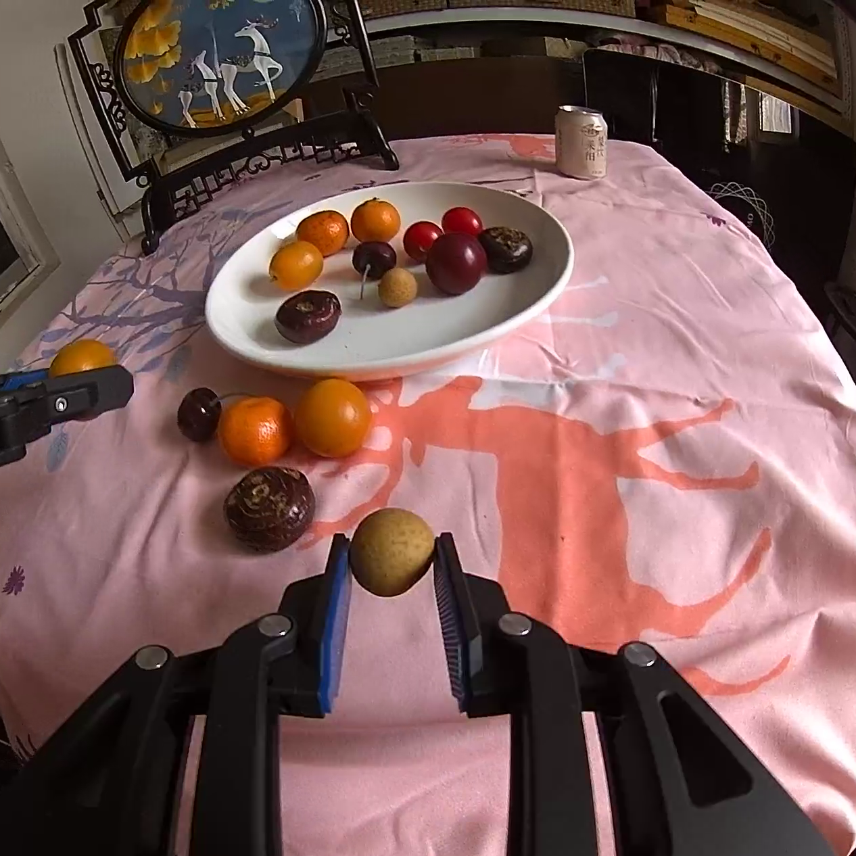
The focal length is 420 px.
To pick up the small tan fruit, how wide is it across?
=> Approximately 1.0 inches.
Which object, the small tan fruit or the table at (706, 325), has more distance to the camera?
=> The table.
